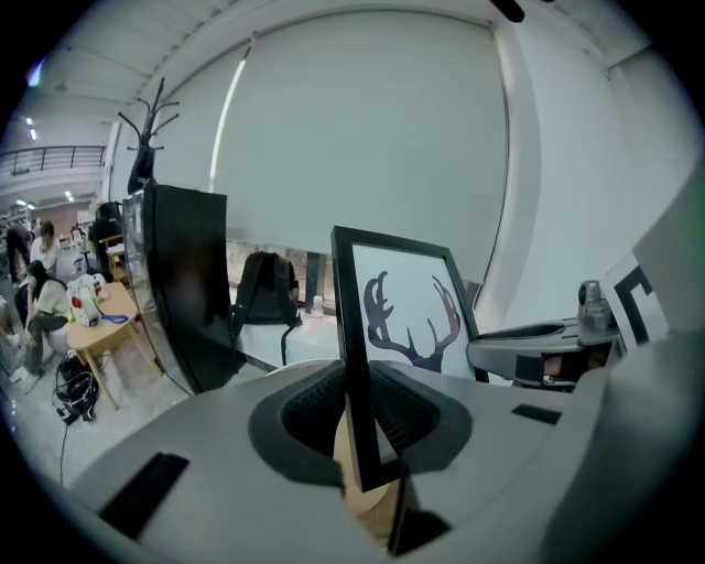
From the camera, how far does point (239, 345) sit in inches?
34.84

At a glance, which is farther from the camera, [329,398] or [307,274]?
[307,274]

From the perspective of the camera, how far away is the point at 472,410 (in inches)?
1.75

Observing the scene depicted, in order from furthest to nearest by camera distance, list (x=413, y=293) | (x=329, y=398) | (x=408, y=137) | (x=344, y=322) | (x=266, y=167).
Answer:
(x=266, y=167) → (x=408, y=137) → (x=413, y=293) → (x=344, y=322) → (x=329, y=398)

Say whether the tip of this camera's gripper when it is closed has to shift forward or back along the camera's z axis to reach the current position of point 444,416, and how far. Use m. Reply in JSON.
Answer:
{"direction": "back", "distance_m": 0.064}

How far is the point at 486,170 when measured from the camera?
22.70 inches

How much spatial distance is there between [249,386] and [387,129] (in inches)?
37.16

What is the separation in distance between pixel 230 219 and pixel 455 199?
1.265 m

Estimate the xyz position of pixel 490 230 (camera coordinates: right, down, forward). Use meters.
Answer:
(0.639, -0.230, 0.647)

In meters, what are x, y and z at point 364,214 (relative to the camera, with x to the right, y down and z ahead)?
(0.037, -0.300, 0.737)

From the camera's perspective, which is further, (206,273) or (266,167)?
(266,167)

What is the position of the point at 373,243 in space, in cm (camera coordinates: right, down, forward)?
(1.6, -3.2, 15.0)

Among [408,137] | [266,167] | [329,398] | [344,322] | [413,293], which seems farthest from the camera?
[266,167]

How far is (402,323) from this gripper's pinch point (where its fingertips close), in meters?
0.043

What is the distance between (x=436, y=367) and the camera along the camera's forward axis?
129 millimetres

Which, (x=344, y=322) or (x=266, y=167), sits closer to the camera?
(x=344, y=322)

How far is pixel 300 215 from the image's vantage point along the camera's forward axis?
79.1cm

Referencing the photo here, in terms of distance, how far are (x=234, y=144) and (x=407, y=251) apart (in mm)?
1307

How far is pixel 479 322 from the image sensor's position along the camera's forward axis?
73.4 cm

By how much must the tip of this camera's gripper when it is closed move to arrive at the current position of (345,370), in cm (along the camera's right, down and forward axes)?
(-1.5, 0.7, -0.9)

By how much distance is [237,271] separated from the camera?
1.346 metres

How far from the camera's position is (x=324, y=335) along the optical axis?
79.7 centimetres

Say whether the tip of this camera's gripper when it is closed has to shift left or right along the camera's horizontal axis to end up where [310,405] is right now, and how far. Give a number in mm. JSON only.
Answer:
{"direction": "left", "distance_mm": 31}

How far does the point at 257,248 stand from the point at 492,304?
1432 mm

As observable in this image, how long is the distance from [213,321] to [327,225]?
75.4cm

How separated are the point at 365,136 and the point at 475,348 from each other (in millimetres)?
894

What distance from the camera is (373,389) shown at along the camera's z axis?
0.096 meters
